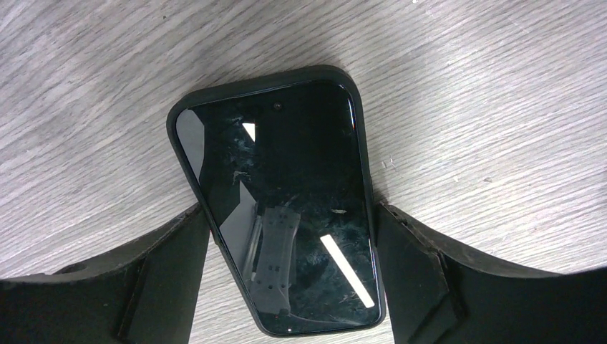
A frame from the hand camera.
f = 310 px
Input: Nearer to camera: the spot at column 355, row 102, or the spot at column 14, row 256?
Output: the spot at column 355, row 102
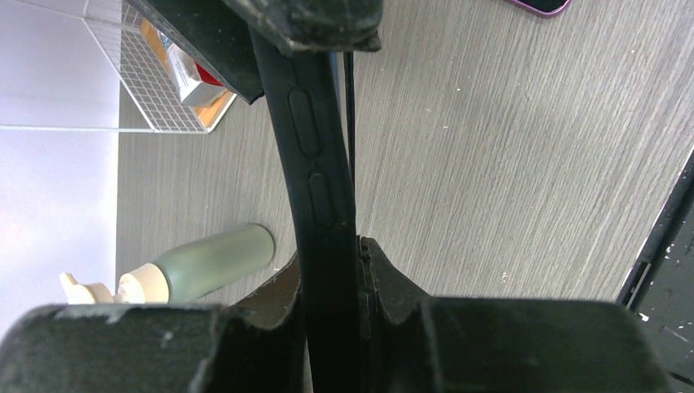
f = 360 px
Input: Nearer to camera: the spot at column 633, row 41, or the spot at column 311, row 224?
Output: the spot at column 311, row 224
